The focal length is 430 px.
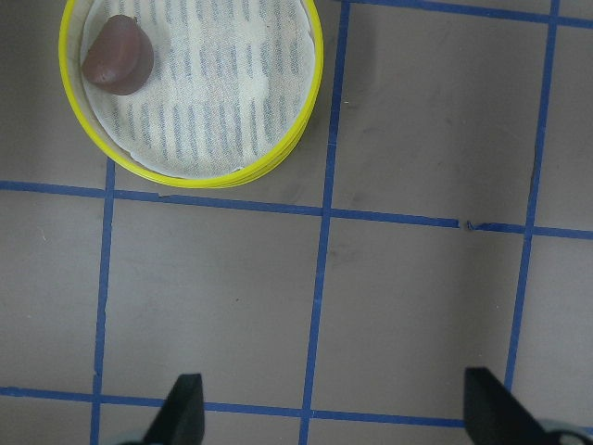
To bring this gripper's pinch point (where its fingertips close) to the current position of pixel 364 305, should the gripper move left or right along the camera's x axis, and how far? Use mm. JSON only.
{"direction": "right", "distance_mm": 62}

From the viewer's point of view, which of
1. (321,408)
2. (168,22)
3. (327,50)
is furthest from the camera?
(321,408)

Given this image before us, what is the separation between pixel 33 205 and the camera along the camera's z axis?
473mm

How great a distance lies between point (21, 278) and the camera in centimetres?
47.9

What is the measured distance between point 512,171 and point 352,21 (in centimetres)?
24.7

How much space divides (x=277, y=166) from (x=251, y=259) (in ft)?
0.36

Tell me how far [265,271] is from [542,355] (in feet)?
1.13

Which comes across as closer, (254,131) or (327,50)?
(254,131)

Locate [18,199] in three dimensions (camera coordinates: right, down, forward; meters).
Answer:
(-0.314, -0.022, 0.472)

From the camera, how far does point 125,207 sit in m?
0.48

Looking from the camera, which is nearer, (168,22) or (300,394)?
(168,22)

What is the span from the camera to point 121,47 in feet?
1.24

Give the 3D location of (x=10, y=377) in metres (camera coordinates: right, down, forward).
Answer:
(-0.335, 0.182, 0.488)

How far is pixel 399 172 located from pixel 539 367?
0.950 ft

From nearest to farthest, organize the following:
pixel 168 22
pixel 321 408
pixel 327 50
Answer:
1. pixel 168 22
2. pixel 327 50
3. pixel 321 408

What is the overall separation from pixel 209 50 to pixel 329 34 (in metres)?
0.13

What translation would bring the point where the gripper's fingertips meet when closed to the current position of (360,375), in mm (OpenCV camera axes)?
(58, 122, 343)

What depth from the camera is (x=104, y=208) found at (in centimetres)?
47.6

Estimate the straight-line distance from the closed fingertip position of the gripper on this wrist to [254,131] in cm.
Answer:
32.7

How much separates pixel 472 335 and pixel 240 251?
289 mm

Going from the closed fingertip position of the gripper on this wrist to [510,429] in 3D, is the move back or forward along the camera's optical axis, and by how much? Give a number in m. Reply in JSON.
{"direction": "back", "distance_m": 0.047}

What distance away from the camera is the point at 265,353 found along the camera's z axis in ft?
1.63

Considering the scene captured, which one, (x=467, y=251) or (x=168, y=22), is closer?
(x=168, y=22)

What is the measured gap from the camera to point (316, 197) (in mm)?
484

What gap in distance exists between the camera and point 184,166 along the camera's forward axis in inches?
16.93

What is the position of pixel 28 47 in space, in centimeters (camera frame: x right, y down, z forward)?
(-29.6, -18.6, 45.9)

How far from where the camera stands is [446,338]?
1.651ft
